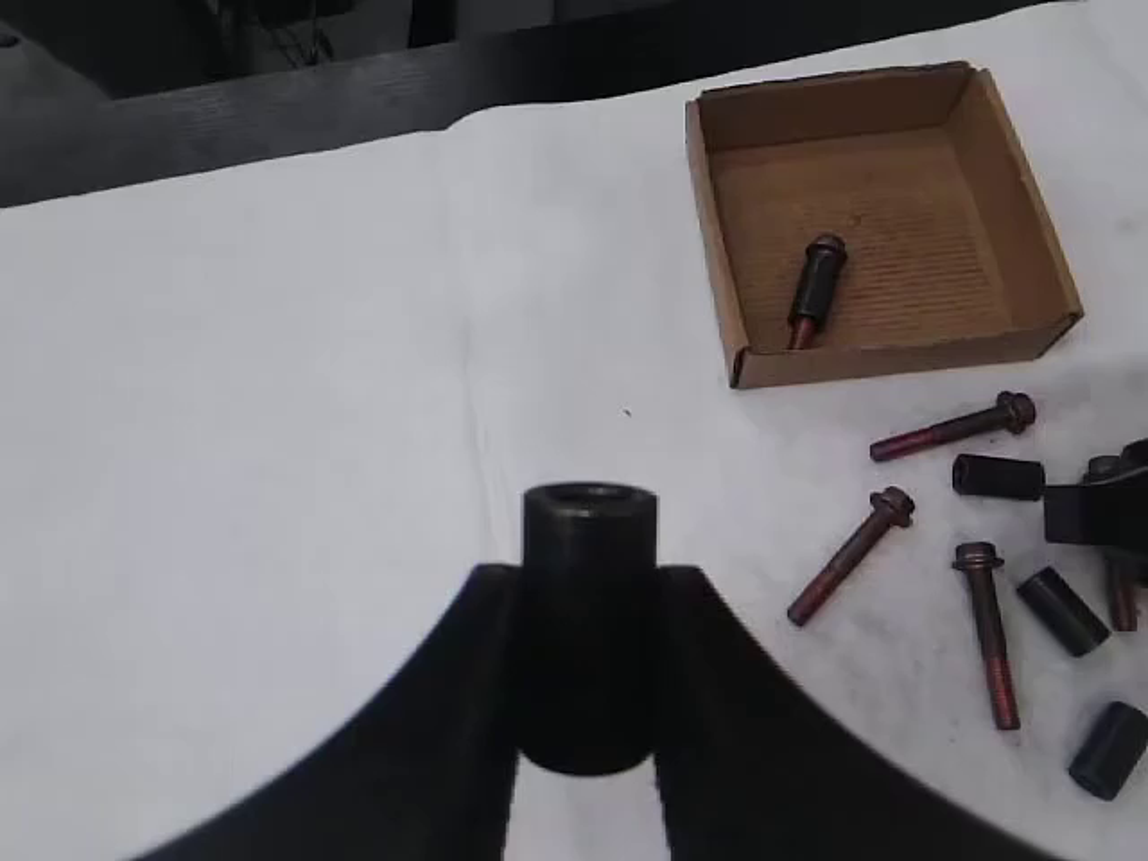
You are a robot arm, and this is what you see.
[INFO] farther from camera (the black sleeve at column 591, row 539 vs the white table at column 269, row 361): the white table
